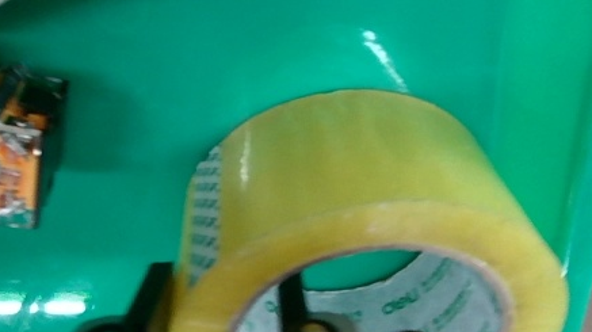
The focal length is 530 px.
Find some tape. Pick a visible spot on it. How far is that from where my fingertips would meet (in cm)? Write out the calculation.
Where the fingertips would meet: pixel (227, 291), depth: about 16.4 cm
Tape: pixel (342, 174), depth: about 12.9 cm
Ahead = object depth - fingertip depth = 12.9 - 16.4 = -3.5 cm
Right of the fingertips: about 3.0 cm
Down from the fingertips: about -4.2 cm
Total distance = sqrt(ahead^2 + right^2 + down^2) = sqrt((-3.5)^2 + 3.0^2 + (-4.2)^2) = 6.2 cm
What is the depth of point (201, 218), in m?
0.145
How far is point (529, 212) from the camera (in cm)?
18.0
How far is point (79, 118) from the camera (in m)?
0.156
